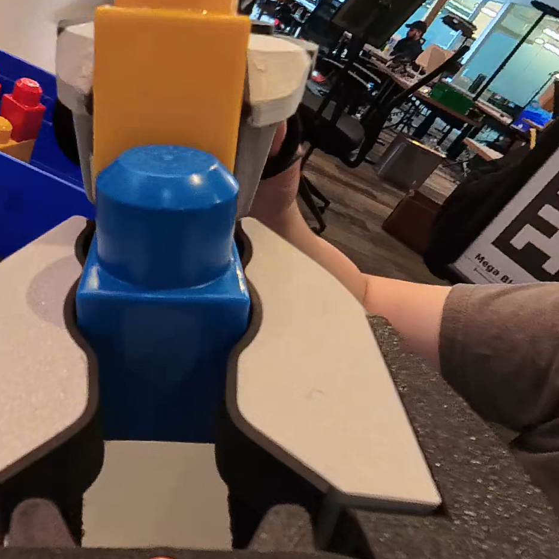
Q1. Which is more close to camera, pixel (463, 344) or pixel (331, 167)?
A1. pixel (463, 344)

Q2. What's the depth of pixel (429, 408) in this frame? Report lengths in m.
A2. 0.08m

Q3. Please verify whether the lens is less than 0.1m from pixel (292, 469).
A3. yes

